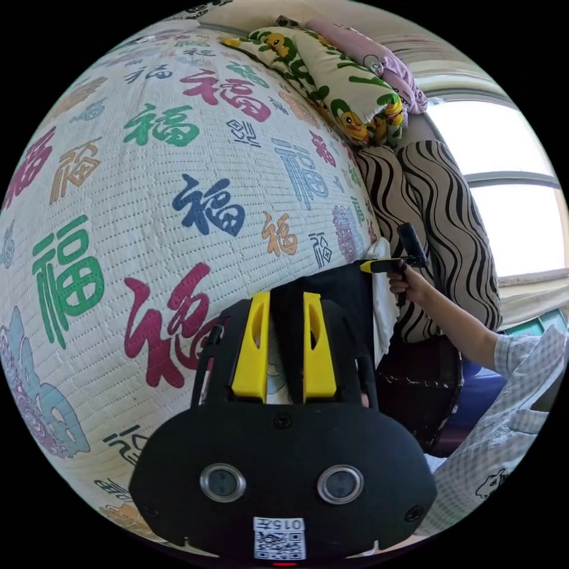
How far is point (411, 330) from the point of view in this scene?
75.9 cm

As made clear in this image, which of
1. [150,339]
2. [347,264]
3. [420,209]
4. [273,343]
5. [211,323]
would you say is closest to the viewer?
[150,339]

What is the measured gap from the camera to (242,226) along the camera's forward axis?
0.20 m

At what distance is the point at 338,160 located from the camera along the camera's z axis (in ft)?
1.58

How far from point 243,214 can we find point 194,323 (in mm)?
143

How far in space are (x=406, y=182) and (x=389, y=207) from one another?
0.17 metres

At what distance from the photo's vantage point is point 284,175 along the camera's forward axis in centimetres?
26.0

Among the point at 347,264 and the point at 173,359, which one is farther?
the point at 347,264

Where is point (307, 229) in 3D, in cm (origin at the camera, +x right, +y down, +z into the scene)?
(3.9, -11.0, 28.9)

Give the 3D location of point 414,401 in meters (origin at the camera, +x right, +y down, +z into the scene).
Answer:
(0.569, 0.492, 0.504)

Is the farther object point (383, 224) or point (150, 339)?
point (383, 224)

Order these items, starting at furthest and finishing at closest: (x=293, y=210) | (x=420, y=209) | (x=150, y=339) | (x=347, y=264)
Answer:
(x=420, y=209), (x=347, y=264), (x=293, y=210), (x=150, y=339)

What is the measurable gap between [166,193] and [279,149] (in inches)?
9.66

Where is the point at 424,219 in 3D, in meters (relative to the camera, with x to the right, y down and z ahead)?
(0.675, -0.346, 0.604)

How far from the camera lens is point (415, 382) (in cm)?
55.1

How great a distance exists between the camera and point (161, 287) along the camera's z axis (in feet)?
0.43

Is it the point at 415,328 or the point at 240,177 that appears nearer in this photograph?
the point at 240,177

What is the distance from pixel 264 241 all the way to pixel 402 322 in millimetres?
902

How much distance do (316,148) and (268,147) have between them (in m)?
0.23

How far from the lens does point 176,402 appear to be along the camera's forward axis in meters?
0.12

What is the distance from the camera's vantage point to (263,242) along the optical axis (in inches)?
8.51

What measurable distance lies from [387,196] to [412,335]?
754 millimetres

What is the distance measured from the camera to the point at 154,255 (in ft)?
0.42
